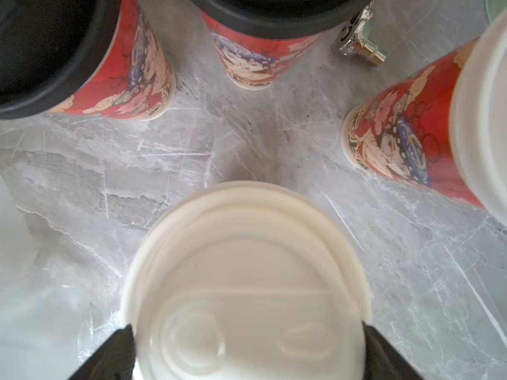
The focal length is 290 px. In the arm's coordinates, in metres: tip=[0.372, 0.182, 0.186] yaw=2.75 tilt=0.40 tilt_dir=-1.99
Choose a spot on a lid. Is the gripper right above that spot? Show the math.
Lid: at (246, 326)
Where the gripper would land: (239, 345)
Error right in the image ≈ 0.002 m
Error up in the image ≈ 0.011 m
Image right, in the arm's axes = (cos(yaw), sin(yaw)) = (cos(2.75), sin(2.75)) = (-0.924, 0.382)
Image up, in the arm's axes = (-sin(yaw), cos(yaw)) = (-0.382, -0.924)
Move = error right × image right + error up × image up = 0.002 × (-0.924, 0.382) + 0.011 × (-0.382, -0.924) = (-0.006, -0.009) m
Target = tip + move = (0.372, 0.182) + (-0.006, -0.009) = (0.366, 0.173) m
Distance to move = √((-0.006)² + (-0.009)²) = 0.011 m
Lined up (within 0.02 m)? 0.011 < 0.02, so yes
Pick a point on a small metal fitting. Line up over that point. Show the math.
Small metal fitting: at (359, 40)
Where the gripper would land: (239, 345)
Error right in the image ≈ 0.100 m
Error up in the image ≈ 0.152 m
Image right, in the arm's axes = (cos(yaw), sin(yaw)) = (cos(2.75), sin(2.75)) = (-0.924, 0.382)
Image up, in the arm's axes = (-sin(yaw), cos(yaw)) = (-0.382, -0.924)
Move = error right × image right + error up × image up = 0.100 × (-0.924, 0.382) + 0.152 × (-0.382, -0.924) = (-0.150, -0.102) m
Target = tip + move = (0.372, 0.182) + (-0.150, -0.102) = (0.222, 0.080) m
Distance to move = √((-0.150)² + (-0.102)²) = 0.181 m
Already lined up (within 0.02 m)? 0.181 ≥ 0.02, so no
